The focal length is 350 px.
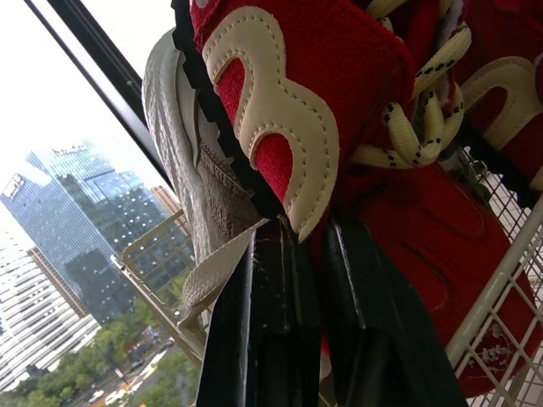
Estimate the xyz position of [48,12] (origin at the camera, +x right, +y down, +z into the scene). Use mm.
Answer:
(-490, -420, 757)

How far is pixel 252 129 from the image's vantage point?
84 mm

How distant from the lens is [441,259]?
0.108 m

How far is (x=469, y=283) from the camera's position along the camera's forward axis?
0.110 meters

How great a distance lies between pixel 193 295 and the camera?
0.120 m

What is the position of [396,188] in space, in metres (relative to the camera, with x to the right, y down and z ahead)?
(0.038, -0.004, 0.106)

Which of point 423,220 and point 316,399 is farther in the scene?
point 423,220

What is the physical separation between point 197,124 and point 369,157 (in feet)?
0.232

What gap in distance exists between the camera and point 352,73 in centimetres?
7.4

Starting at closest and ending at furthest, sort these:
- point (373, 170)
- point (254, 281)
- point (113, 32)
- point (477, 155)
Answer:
point (254, 281) < point (373, 170) < point (477, 155) < point (113, 32)

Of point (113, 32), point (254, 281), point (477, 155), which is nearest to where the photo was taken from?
point (254, 281)

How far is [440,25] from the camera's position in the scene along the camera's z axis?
0.279 feet

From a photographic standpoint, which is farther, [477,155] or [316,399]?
[477,155]

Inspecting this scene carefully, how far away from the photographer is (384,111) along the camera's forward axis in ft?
0.260

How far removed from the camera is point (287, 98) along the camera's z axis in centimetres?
7.7

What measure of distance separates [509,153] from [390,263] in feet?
0.422

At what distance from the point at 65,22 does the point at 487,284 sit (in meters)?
0.930

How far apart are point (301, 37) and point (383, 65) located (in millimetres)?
19

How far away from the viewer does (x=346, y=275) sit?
65mm

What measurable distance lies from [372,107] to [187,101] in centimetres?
7.7

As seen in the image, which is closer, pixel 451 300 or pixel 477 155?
pixel 451 300

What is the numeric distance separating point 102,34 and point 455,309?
0.905 meters

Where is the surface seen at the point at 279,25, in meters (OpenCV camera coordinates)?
(0.002, -0.040, 0.078)
